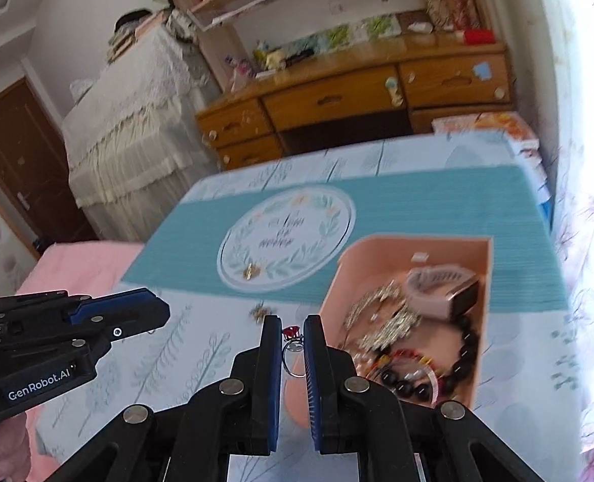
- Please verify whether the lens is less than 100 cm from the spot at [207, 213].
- yes
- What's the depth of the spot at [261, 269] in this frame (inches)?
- 14.7 in
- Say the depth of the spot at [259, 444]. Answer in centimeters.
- 6.3 cm
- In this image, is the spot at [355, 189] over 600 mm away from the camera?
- no
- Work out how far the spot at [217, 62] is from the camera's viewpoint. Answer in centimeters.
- 123.1 cm
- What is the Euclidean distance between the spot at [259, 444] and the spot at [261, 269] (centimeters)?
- 31.4 cm
